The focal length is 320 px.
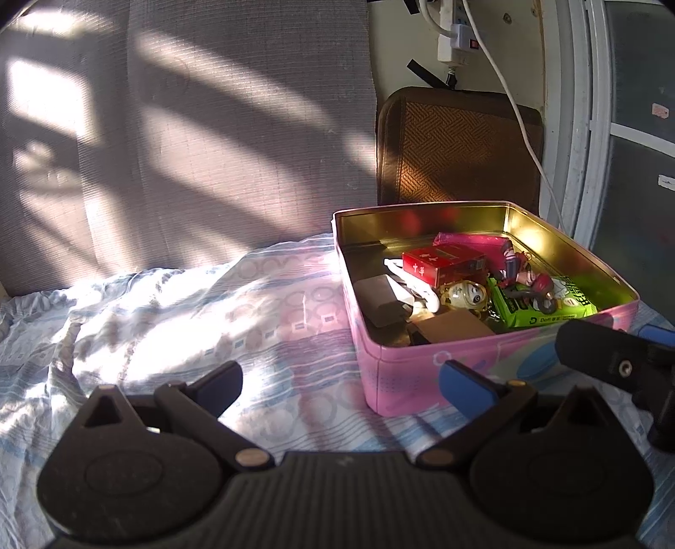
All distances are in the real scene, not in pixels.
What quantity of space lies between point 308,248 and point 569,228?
52.6 centimetres

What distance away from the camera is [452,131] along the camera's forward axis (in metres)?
0.431

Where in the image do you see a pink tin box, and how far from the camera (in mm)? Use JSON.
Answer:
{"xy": [405, 368], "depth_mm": 202}

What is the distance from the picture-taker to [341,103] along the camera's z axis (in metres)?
0.394

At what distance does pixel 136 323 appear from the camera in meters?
0.341

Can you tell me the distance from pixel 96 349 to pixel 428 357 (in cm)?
37.4

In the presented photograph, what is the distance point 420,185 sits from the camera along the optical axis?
476 millimetres

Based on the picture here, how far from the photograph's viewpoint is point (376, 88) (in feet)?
1.304

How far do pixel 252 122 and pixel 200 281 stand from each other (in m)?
0.237

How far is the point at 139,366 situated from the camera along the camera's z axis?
0.909 ft

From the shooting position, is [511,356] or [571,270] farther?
[571,270]

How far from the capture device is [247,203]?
440mm

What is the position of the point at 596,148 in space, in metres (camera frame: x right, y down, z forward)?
(0.448, -0.252, 0.384)

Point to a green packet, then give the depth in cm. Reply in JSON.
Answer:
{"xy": [522, 312], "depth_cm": 29.1}

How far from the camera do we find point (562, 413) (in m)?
0.066

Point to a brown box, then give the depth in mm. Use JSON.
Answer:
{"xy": [454, 325], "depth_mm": 279}

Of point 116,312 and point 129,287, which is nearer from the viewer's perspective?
point 116,312

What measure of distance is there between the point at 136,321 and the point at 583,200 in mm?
762

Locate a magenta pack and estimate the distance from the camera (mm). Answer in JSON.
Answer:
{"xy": [473, 242], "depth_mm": 379}

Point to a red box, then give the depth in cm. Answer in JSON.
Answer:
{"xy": [441, 262], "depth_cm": 32.3}

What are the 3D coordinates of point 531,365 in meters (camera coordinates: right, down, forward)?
(0.152, 0.062, 0.221)

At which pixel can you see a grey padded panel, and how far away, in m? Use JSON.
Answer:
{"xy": [190, 139], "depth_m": 0.364}

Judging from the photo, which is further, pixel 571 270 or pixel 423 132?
pixel 423 132
